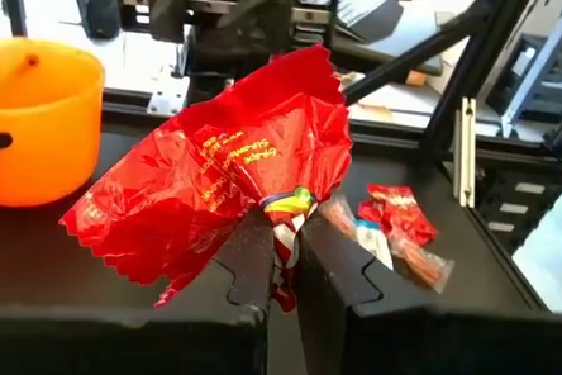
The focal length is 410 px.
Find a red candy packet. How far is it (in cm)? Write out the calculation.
Pixel: (241, 147)
Endpoints: (98, 255), (341, 97)
Size in the image = √((341 − 98)² + (255 − 97)²) = 290 px
True size ≈ 7.4 cm
Depth = focal length × true size / size in the image = 410 × 7.4 / 290 = 10.5 cm
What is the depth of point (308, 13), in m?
0.311
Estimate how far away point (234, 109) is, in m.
0.109
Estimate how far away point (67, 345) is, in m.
0.036
